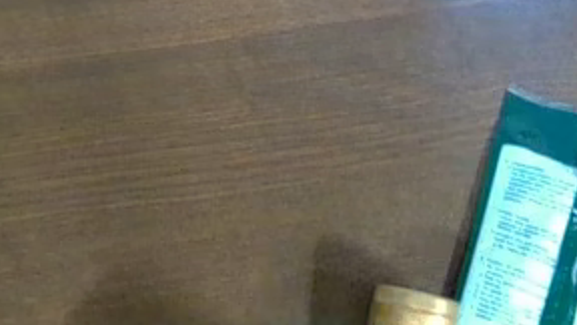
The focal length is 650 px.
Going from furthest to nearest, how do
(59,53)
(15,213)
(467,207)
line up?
(467,207) > (59,53) > (15,213)

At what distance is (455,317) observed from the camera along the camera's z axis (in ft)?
1.262

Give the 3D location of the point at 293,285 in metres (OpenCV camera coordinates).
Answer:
(0.002, 0.077, 0.406)

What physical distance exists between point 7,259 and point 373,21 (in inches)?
11.44

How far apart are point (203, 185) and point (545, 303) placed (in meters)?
0.226

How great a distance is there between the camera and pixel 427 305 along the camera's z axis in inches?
14.67

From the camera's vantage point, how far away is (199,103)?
0.424 metres

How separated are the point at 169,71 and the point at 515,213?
0.241m

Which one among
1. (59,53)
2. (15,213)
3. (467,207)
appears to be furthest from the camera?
(467,207)

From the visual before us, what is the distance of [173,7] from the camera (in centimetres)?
43.8

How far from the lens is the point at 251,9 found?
1.480 ft

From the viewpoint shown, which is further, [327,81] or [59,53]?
[327,81]

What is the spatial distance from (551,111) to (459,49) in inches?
2.96

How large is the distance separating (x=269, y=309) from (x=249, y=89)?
0.144m

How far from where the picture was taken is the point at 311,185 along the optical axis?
0.427 meters

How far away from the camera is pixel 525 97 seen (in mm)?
479

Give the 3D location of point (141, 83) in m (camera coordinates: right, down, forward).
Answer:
(-0.096, -0.051, 0.419)

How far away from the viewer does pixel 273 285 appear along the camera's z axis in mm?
403

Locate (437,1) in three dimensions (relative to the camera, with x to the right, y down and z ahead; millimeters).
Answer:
(101, -111, 485)

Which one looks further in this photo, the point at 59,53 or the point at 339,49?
the point at 339,49

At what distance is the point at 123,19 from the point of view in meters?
0.428

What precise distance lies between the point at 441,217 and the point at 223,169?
14.6 cm

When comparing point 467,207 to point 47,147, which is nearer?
point 47,147
